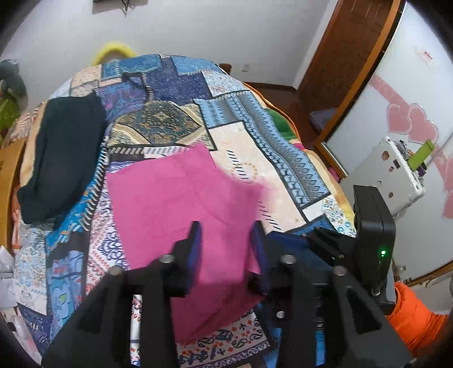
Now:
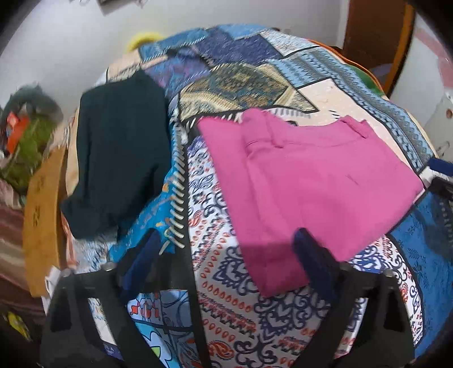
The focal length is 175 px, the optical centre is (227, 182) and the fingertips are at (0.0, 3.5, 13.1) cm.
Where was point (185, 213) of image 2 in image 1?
[93, 211]
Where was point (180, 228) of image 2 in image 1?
[88, 220]
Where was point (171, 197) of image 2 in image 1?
[88, 200]
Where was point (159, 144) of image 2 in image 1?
[89, 160]
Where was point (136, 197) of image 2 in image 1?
[69, 199]
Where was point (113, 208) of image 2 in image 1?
[54, 204]
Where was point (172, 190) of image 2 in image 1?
[90, 195]
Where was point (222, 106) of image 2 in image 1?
[136, 140]
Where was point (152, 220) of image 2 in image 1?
[73, 212]
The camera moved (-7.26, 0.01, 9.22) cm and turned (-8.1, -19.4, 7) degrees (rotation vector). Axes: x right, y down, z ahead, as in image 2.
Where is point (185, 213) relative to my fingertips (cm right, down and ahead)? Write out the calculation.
Match in image 1: (93, 211)
Lens distortion: too large to triangulate
Depth by eye ≈ 15.9 cm
Right of the camera ≈ -4.0 cm
Down from the camera ≈ 2.9 cm
Offset = (right, down, depth) − fingertips = (-4.0, 2.9, 15.9) − (0.0, 3.5, 13.1) = (-4.0, -0.6, 2.8) cm
Between the fingers? no
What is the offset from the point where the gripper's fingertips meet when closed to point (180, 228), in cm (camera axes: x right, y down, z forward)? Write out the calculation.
Match in image 1: (88, 220)
Lens distortion: too large to triangulate
Depth by eye ≈ 14.5 cm
Right of the camera ≈ -4.1 cm
Down from the camera ≈ 4.1 cm
Offset = (right, down, depth) − fingertips = (-4.1, 4.1, 14.5) − (0.0, 3.5, 13.1) = (-4.1, 0.6, 1.4) cm
Between the fingers? maybe
